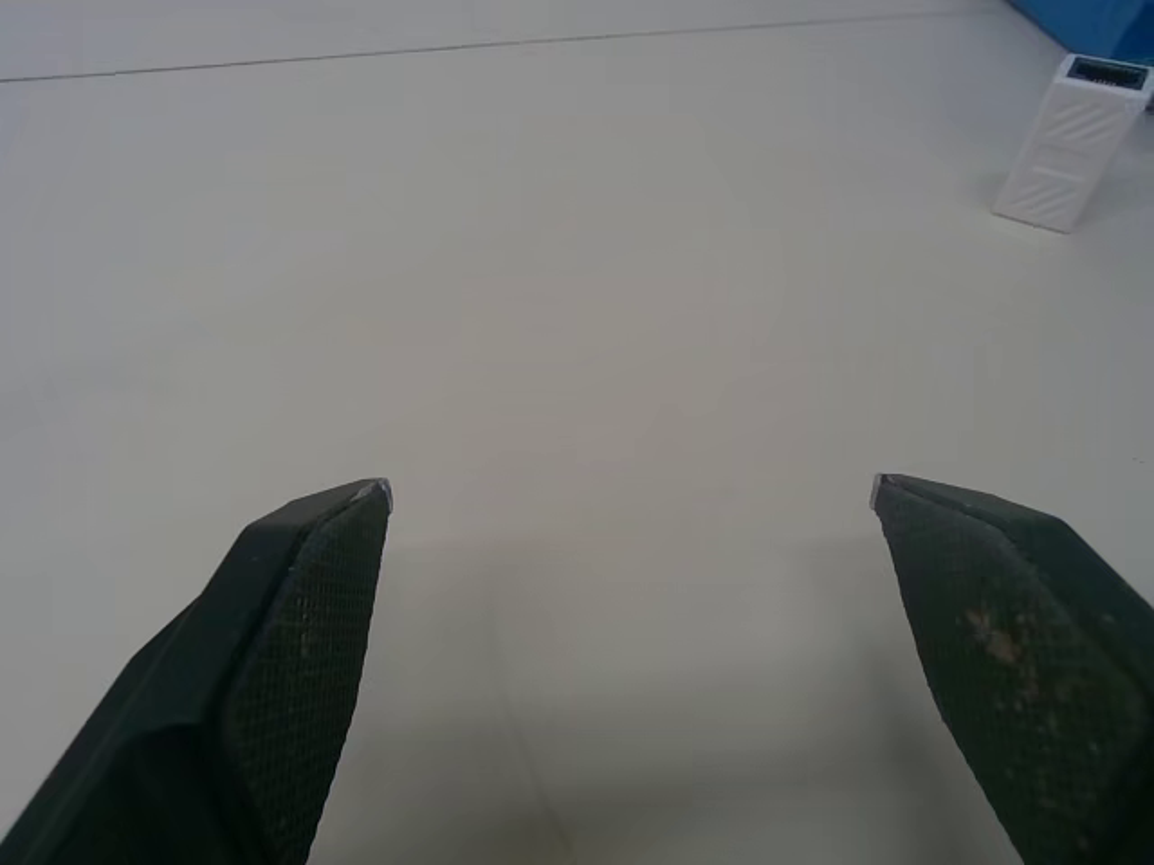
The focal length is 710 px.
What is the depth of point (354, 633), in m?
0.085
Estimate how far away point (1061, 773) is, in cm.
6.3
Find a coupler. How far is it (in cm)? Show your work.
Location: (1071, 143)
Opposite edges: (1034, 121), (1114, 159)
Span in pixels = √((1114 − 1034)² + (159 − 121)²) = 89 px
True span ≈ 2.4 cm
Distance = focal length × true span / span in pixels = 710 × 2.4 / 89 = 19.1 cm
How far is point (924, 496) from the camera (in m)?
0.091
